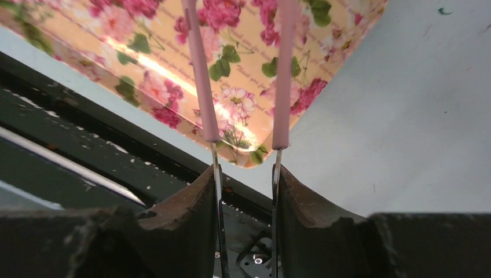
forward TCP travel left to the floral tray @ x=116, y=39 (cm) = 13.7
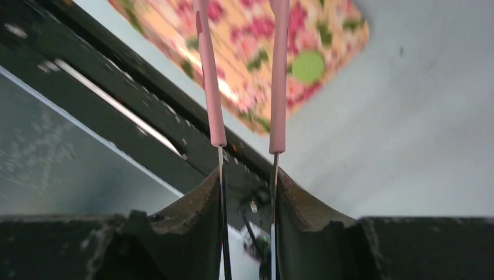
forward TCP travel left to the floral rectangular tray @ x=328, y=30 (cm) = 24.5
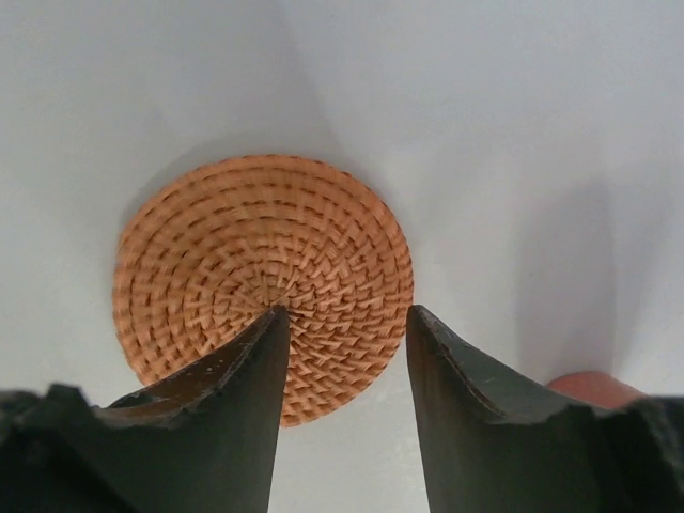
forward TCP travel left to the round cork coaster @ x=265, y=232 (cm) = 1.5
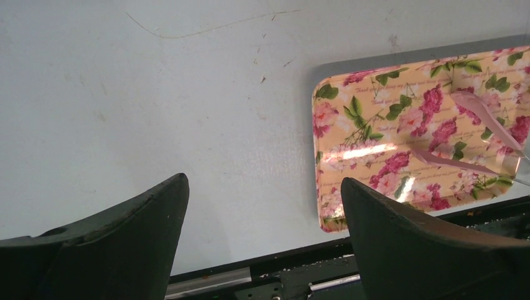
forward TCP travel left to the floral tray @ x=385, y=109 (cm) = 16.2
